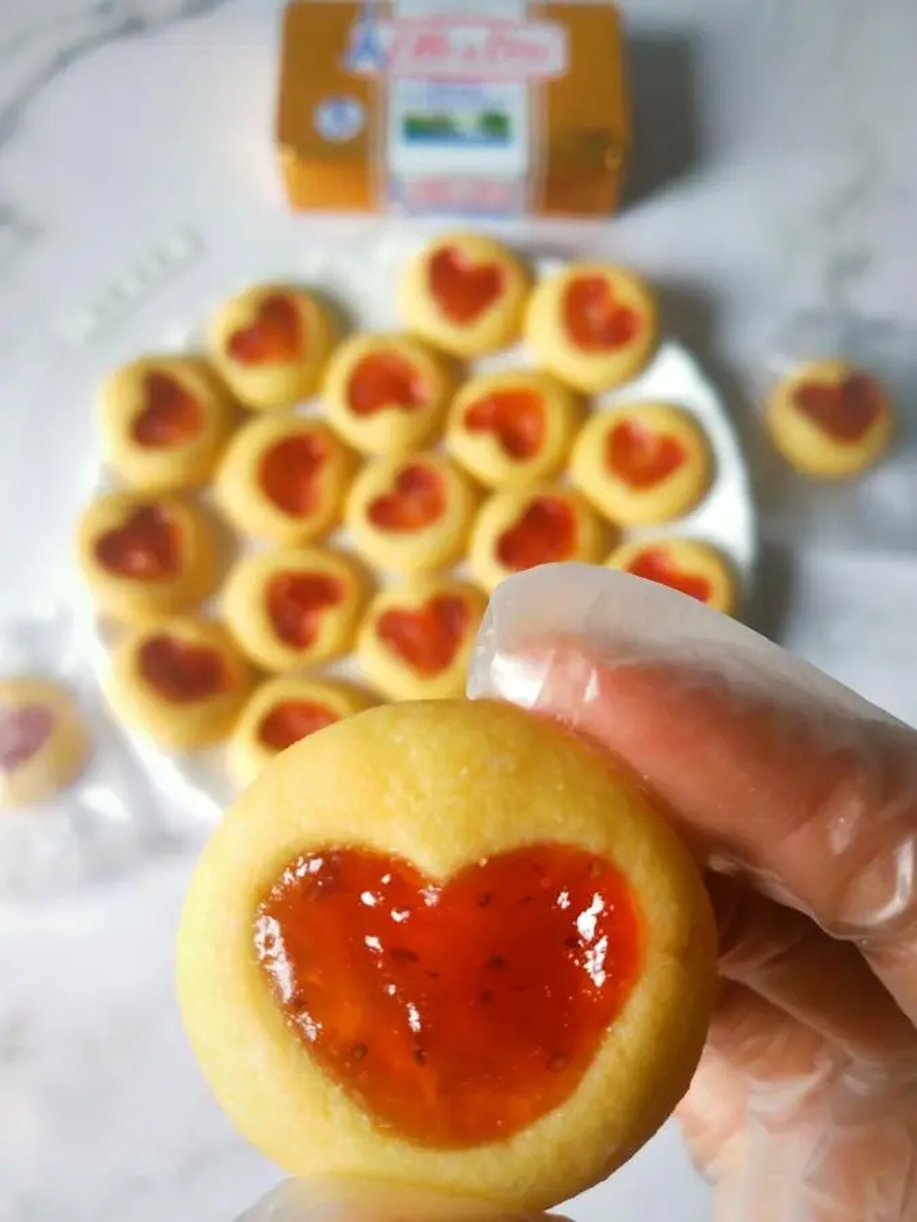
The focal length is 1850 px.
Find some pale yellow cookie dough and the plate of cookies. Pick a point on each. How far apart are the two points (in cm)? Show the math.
Pale yellow cookie dough: pixel (146, 556), depth ~ 49.2 cm
Plate of cookies: pixel (387, 486), depth ~ 50.7 cm
Gap in the image plane ~ 6.6 cm
Depth gap = 50.7 - 49.2 = 1.5 cm
Total distance = sqrt(gap in the image plane**2 + depth gap**2) = sqrt(6.6**2 + 1.5**2) = 6.8 cm
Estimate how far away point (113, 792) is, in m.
0.49
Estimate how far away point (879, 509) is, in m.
0.51
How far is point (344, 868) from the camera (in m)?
0.30
